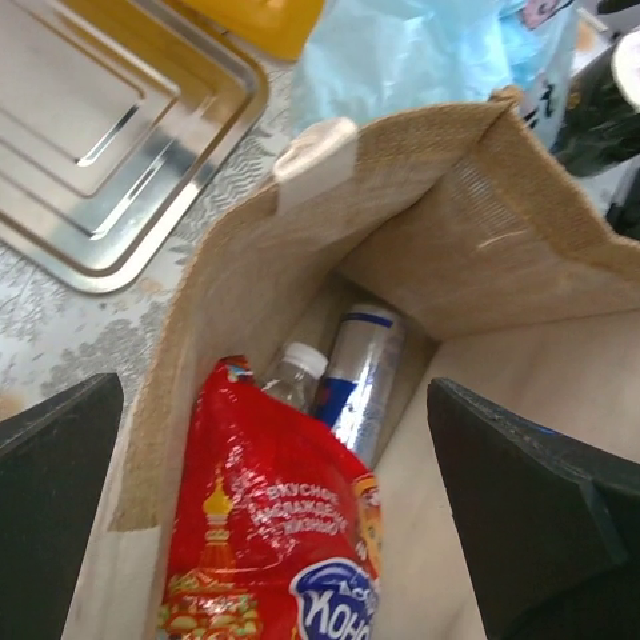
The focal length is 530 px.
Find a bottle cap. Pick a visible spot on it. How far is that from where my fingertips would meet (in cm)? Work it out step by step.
Where the fingertips would meet: pixel (272, 388), depth ≈ 14.9 cm
Bottle cap: pixel (304, 356), depth ≈ 38.9 cm
Ahead = object depth - fingertip depth = 38.9 - 14.9 = 24.0 cm
Right of the fingertips ≈ 2.2 cm
Down from the fingertips ≈ 0.6 cm
Distance = √(ahead² + right² + down²) = √(24.0² + 2.2² + 0.6²) = 24.1 cm
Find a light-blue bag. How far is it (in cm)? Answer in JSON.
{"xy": [378, 59], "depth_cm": 24.9}
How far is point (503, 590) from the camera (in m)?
0.100
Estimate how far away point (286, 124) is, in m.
0.473
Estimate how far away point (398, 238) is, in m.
0.313
